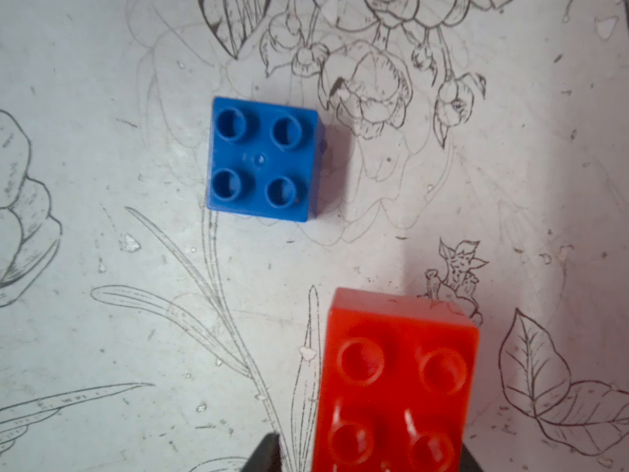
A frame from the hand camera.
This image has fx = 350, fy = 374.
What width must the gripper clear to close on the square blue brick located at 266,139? about 0.032 m
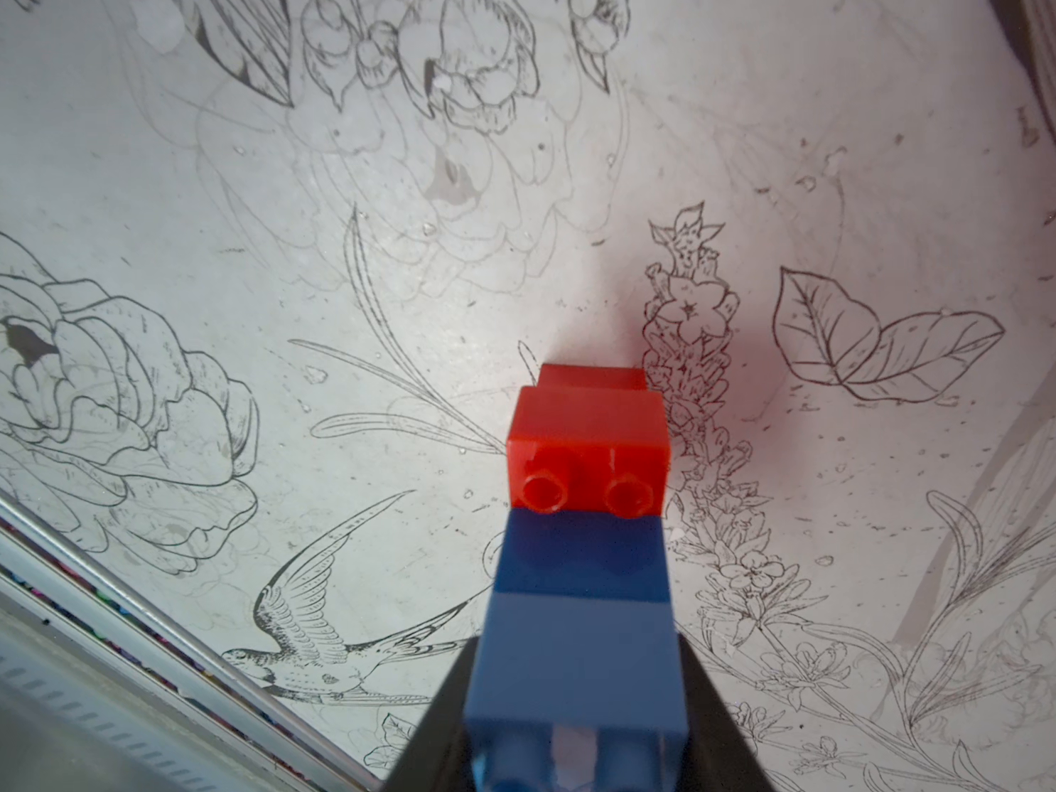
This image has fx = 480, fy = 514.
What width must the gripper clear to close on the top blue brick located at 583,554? about 0.016 m
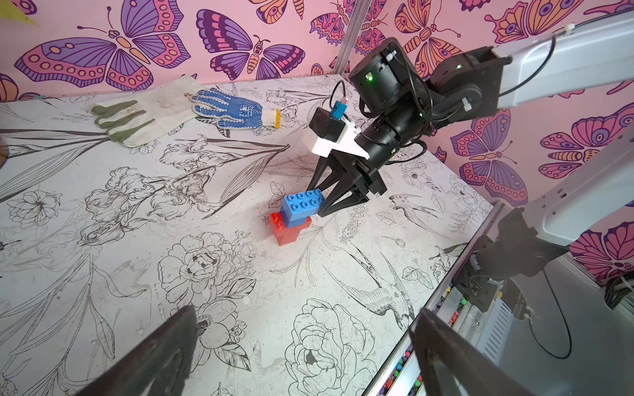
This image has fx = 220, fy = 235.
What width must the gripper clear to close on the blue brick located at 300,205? about 0.037 m
